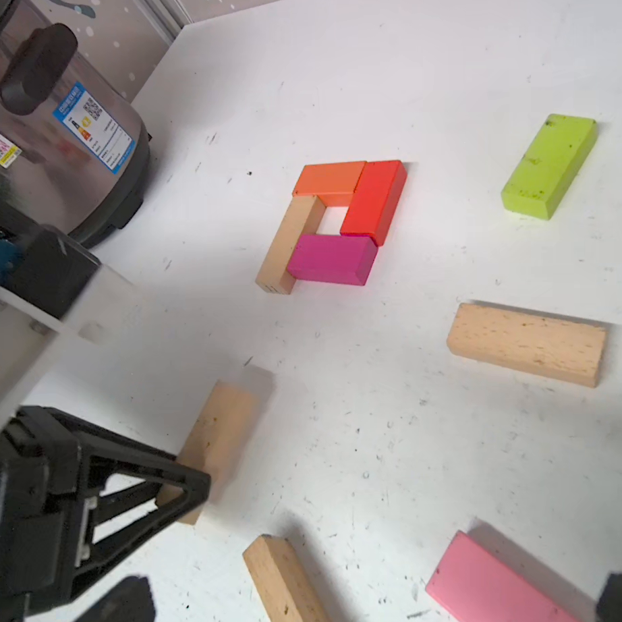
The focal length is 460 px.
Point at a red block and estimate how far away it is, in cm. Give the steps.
Position in the image: (368, 218)
Endpoints: (363, 234), (388, 161)
Size in pixels = √((388 - 363)² + (234 - 161)²) = 77 px
Real size ≈ 5.7 cm
Depth = focal length × real size / size in pixels = 460 × 5.7 / 77 = 34.1 cm
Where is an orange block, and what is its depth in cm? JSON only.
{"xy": [328, 182], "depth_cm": 34.8}
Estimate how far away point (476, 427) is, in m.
0.23
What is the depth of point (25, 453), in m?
0.18
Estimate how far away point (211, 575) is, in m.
0.26
